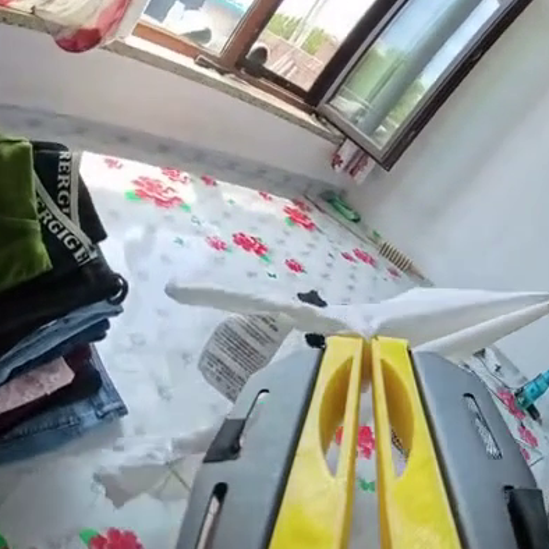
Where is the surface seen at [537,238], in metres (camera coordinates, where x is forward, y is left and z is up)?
(1.619, -1.250, 0.215)

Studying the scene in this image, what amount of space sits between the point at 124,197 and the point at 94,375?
29.97 inches

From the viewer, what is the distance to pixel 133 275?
0.985 m

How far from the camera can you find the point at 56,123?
4.413 feet

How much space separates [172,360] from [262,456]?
0.798 metres

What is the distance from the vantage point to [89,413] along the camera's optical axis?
0.599 meters

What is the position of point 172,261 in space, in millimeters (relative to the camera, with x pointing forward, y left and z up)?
(1112, 289, 41)

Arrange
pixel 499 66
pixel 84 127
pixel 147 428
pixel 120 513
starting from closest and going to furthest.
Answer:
pixel 120 513, pixel 147 428, pixel 84 127, pixel 499 66

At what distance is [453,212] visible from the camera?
1.940 meters

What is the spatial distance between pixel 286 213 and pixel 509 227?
110.8cm

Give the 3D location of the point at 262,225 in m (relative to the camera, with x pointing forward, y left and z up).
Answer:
(1.623, 0.051, 0.202)

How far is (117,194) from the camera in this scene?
124.4 cm

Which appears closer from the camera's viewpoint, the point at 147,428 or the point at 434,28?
the point at 147,428

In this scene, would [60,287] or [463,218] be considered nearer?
[60,287]

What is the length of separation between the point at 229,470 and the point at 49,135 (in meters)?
1.539

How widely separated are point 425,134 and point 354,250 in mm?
791

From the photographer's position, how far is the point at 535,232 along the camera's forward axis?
1.623 meters

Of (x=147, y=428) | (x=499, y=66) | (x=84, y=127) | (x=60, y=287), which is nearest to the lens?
(x=60, y=287)

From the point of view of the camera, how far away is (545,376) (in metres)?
1.388

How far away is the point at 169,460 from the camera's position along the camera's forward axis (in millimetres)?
629

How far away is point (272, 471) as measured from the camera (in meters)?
0.073

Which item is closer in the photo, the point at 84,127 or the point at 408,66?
the point at 84,127

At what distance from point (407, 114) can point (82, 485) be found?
1.917m
